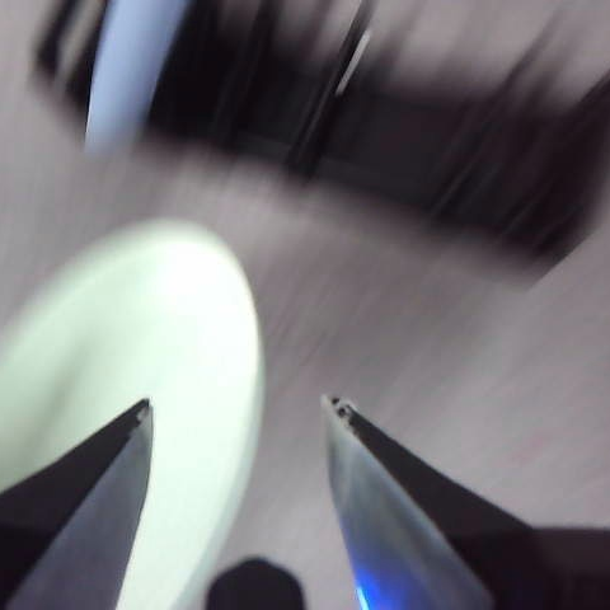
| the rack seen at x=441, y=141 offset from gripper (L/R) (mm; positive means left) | -146 |
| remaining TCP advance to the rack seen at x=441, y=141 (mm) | 330 |
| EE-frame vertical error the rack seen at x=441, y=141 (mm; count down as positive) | -29 |
